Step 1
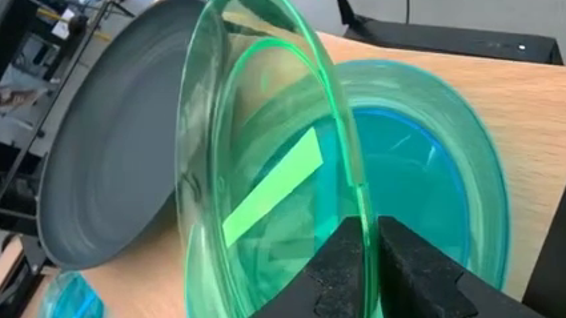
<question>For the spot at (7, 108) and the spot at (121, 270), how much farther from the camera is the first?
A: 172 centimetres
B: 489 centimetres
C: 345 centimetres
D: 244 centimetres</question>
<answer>C: 345 centimetres</answer>
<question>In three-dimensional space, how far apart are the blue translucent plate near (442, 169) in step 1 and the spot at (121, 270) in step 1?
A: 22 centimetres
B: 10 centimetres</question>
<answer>A: 22 centimetres</answer>
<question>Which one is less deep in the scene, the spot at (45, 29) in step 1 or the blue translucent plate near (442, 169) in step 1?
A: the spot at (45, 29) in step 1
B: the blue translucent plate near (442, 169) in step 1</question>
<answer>B: the blue translucent plate near (442, 169) in step 1</answer>
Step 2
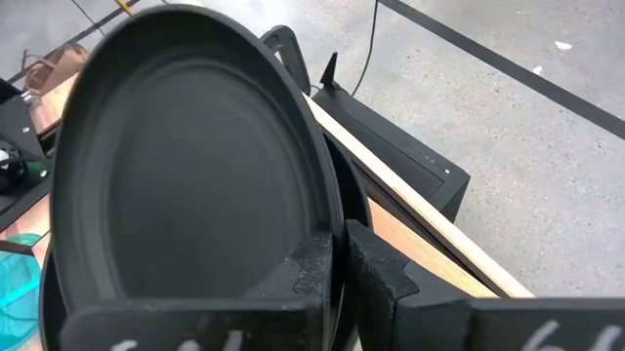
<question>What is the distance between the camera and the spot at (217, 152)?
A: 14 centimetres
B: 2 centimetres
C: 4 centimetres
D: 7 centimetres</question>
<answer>A: 14 centimetres</answer>
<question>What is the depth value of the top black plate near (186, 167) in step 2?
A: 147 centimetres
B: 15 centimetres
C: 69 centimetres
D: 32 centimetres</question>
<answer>B: 15 centimetres</answer>
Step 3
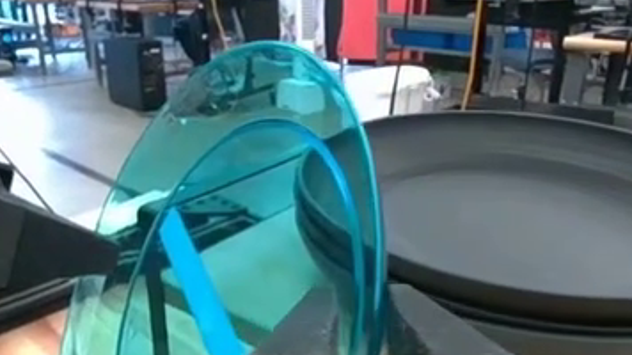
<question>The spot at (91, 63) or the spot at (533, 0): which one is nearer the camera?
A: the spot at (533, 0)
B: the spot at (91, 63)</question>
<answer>A: the spot at (533, 0)</answer>
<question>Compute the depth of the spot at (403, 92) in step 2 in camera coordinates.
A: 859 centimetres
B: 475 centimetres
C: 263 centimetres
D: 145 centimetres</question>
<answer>D: 145 centimetres</answer>
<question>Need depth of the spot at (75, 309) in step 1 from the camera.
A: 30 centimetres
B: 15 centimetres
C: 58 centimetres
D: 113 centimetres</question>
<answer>C: 58 centimetres</answer>
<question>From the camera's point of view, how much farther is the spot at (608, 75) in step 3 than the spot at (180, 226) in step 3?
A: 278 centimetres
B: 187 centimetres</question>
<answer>A: 278 centimetres</answer>
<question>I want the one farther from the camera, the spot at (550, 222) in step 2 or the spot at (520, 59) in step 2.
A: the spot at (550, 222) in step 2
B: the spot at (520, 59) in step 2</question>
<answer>B: the spot at (520, 59) in step 2</answer>
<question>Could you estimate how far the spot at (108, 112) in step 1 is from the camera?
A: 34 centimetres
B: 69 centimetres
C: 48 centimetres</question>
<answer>A: 34 centimetres</answer>
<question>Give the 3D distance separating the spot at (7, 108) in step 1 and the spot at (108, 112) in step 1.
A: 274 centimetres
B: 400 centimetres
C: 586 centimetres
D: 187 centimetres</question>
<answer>B: 400 centimetres</answer>
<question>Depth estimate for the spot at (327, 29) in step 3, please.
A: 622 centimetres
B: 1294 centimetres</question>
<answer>A: 622 centimetres</answer>
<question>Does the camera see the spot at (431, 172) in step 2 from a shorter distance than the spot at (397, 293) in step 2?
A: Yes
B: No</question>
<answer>B: No</answer>
